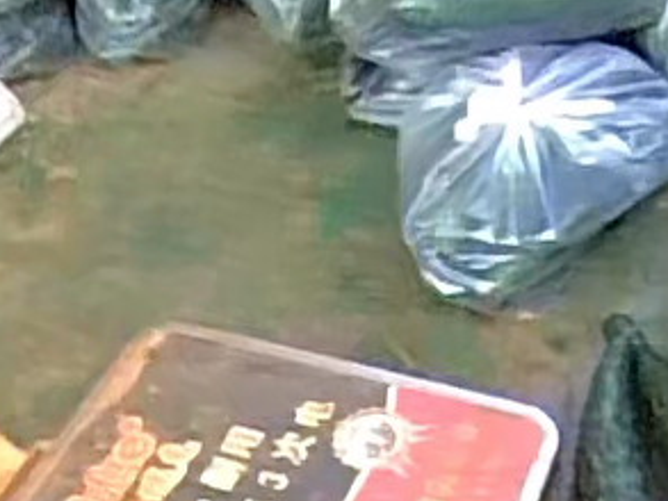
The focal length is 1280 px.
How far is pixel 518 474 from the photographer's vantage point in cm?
86.2

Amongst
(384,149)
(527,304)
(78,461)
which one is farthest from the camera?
(384,149)

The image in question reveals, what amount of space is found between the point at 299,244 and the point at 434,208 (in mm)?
198

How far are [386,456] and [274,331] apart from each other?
276 millimetres

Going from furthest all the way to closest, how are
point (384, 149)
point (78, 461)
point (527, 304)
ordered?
point (384, 149), point (527, 304), point (78, 461)

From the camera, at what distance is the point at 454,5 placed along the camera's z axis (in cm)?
116.4

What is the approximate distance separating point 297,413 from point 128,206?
1.392 ft

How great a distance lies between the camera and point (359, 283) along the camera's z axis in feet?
3.792

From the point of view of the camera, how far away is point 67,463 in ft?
2.968

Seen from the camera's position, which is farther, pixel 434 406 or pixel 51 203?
pixel 51 203

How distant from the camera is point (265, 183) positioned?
4.186 ft

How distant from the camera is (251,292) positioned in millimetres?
1170

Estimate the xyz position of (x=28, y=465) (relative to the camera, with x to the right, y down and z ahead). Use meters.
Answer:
(-0.217, 0.153, 0.943)

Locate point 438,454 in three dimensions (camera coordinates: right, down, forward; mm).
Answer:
(72, 137, 877)

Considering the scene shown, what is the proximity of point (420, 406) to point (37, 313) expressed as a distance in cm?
41.5

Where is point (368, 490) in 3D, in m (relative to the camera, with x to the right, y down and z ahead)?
(0.023, 0.158, 0.864)

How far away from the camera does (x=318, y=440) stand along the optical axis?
2.950 feet

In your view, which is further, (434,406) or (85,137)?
(85,137)

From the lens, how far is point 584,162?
3.529 feet

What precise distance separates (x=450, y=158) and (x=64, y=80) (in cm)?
53.7

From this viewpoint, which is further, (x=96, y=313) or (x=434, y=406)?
(x=96, y=313)

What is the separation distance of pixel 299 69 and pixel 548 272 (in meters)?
0.444

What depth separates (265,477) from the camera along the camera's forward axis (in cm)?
88.2
